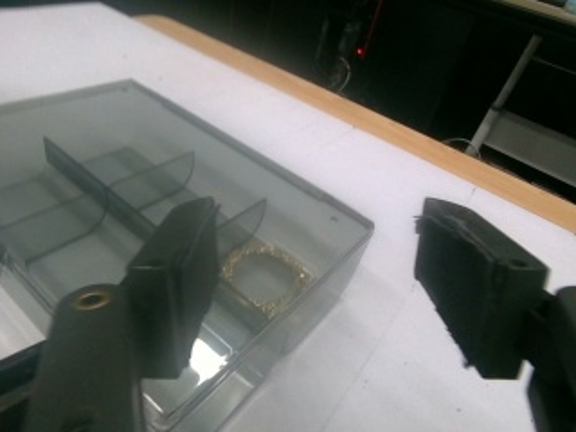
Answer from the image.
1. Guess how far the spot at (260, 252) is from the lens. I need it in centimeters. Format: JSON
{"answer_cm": 21.5}
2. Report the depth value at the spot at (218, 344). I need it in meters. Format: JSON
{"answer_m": 0.170}
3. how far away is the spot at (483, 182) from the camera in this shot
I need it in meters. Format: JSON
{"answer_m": 0.375}
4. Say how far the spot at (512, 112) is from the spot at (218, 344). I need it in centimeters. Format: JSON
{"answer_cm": 156.4}
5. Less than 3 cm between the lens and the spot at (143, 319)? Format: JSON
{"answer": false}
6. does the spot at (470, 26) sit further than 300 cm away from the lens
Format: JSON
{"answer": false}
